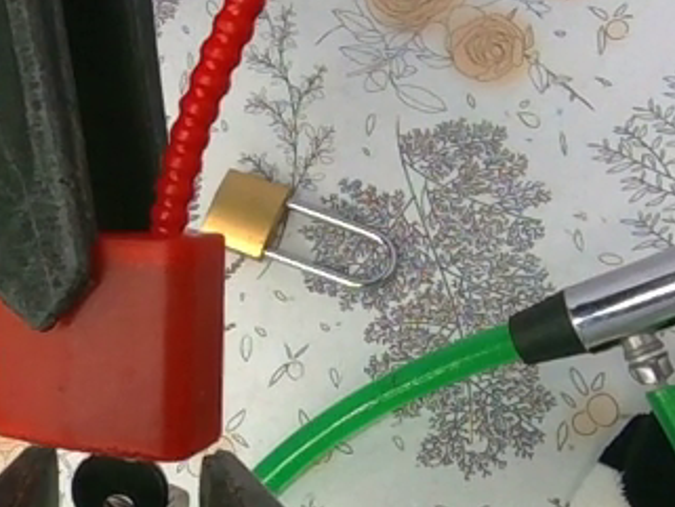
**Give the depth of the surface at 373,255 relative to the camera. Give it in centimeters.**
35.4 centimeters.

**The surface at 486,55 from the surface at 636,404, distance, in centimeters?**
14.0 centimeters.

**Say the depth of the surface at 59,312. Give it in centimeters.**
11.6 centimeters.

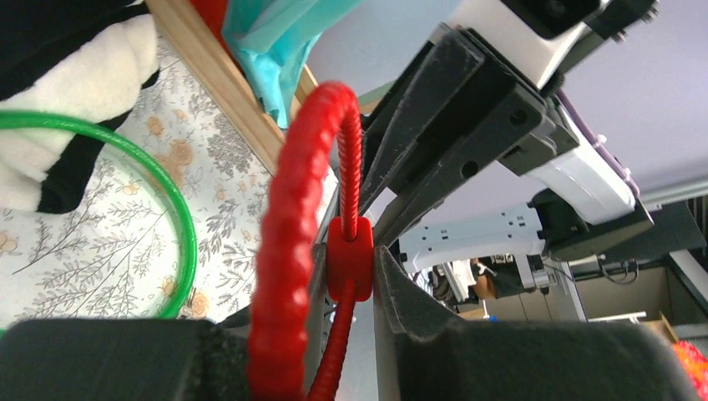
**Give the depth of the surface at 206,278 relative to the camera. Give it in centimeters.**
38.8 centimeters.

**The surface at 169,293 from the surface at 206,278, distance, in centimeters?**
4.8 centimeters.

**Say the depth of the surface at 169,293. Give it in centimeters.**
34.4 centimeters.

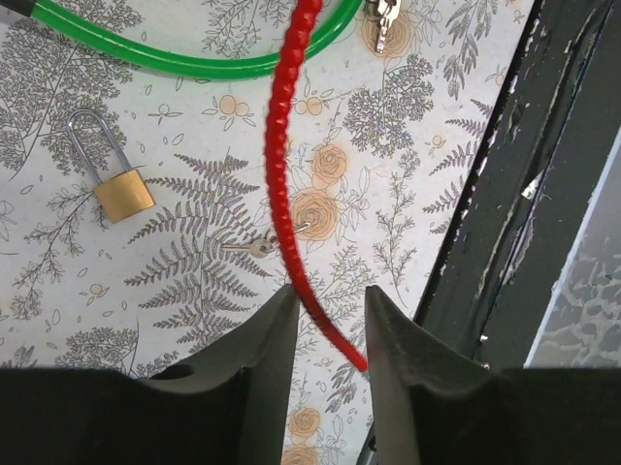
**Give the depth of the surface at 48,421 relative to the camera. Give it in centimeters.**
3.3 centimeters.

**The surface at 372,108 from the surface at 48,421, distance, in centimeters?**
30.7 centimeters.

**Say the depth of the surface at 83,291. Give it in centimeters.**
29.5 centimeters.

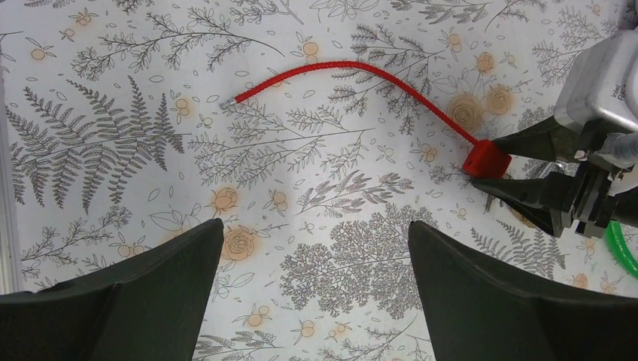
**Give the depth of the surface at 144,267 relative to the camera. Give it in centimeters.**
8.8 centimeters.

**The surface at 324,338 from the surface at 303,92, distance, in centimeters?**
21.7 centimeters.

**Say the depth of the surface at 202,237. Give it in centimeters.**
12.3 centimeters.

